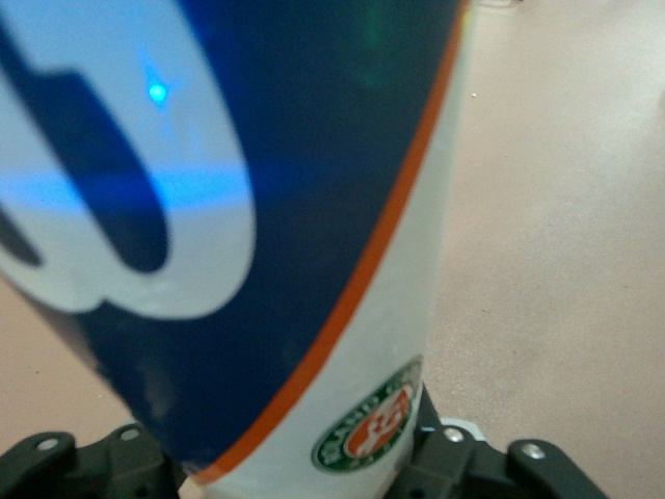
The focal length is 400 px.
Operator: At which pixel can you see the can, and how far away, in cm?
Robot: (313, 209), 7 cm
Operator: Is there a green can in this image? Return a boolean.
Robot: false
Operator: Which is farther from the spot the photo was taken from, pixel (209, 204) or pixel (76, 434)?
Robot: pixel (76, 434)
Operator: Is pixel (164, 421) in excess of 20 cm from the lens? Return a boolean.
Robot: false
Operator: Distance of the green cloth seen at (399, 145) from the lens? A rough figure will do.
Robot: The camera can't see the green cloth from here.
